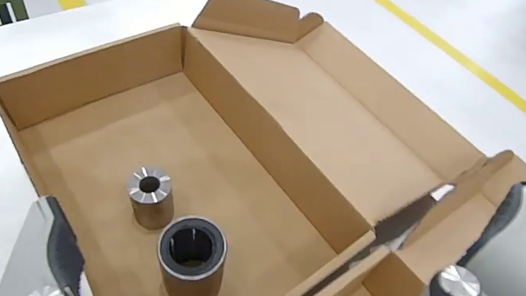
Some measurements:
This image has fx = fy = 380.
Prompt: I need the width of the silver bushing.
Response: For the silver bushing, the width is 34 mm.

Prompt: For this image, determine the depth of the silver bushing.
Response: The z-distance from the camera to the silver bushing is 320 mm.

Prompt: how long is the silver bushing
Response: Lengthwise, the silver bushing comes in at around 58 mm.

